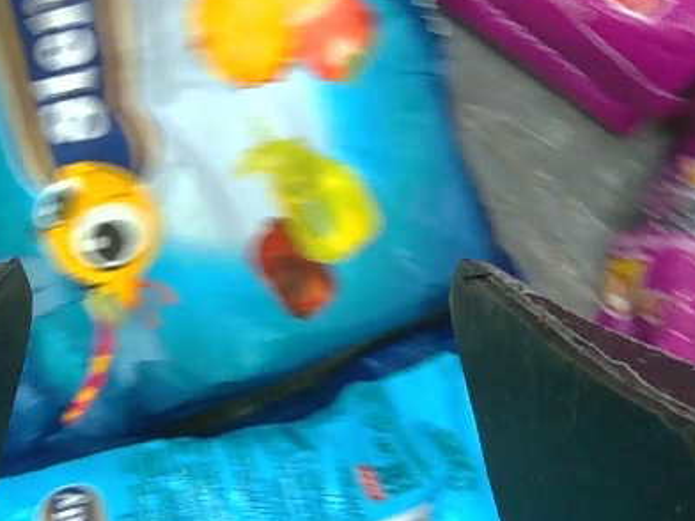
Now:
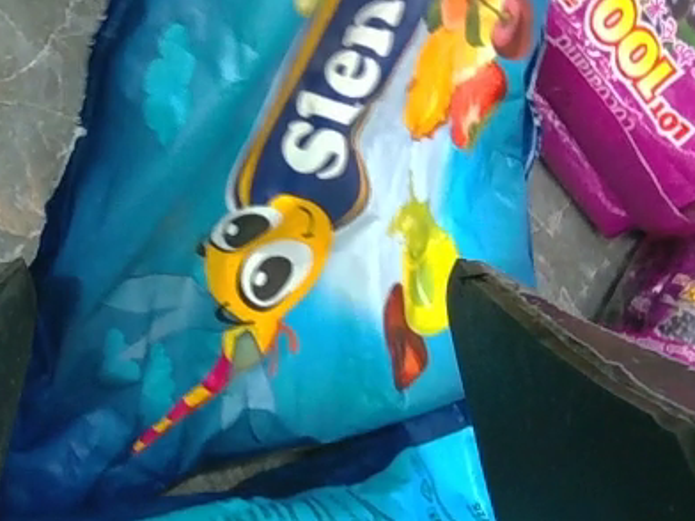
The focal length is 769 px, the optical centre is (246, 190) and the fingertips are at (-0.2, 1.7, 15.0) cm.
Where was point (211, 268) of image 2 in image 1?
[50, 245]
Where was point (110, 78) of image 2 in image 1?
out of view
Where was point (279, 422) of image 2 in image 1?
[184, 371]
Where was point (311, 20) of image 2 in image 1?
out of view
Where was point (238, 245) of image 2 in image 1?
[64, 220]
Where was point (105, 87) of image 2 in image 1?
out of view
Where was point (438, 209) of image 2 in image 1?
[324, 144]
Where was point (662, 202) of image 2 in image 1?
[642, 87]
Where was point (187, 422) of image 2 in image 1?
[105, 387]
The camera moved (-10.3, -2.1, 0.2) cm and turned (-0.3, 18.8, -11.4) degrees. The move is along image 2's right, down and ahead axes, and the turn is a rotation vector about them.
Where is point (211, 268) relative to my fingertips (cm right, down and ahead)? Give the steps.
Same point in image 1: (50, 245)
Lens distortion: small
Corrected for the turn = (50, 245) rotated by (0.3, -18.8, 11.4) degrees = (-262, 175)
Disparity in x = -262 - 211 = -473 px
Pixels from centre = -262 - 246 = -508 px
Depth = (focal length · move right - pixels from centre · move ahead) / disparity = (769 · (-10.3) - (-508) · 0.2) / (-473) = (-7920.7 - (-101.6)) / (-473) = -7819.1 / (-473) = 16.5 cm
Right of the camera = (x - centre x) · depth / focal length = (211 - 246) · 16.5 / 769 = -0.8 cm
Down from the camera = (y - centre y) · depth / focal length = (268 - 190) · 16.5 / 769 = 1.7 cm
From the fingertips = (right, down, depth) - fingertips = (-0.8, 1.7, 16.5) - (-0.2, 1.7, 15.0) = (-0.6, 0.0, 1.5) cm
Is that point where the fingertips would close? maybe
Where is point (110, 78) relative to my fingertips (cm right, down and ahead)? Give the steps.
Same point in image 1: out of view, so can't triangulate
Estimated depth ≈ 13.2 cm
Right of the camera = (x - centre x) · depth / focal length = (110 - 246) · 13.2 / 769 = -2.3 cm
Down from the camera = (y - centre y) · depth / focal length = (78 - 190) · 13.2 / 769 = -1.9 cm
From the fingertips = (right, down, depth) - fingertips = (-2.3, -1.9, 13.2) - (-0.2, 1.7, 15.0) = (-2.1, -3.6, -1.8) cm
Is that point where the fingertips would close? no
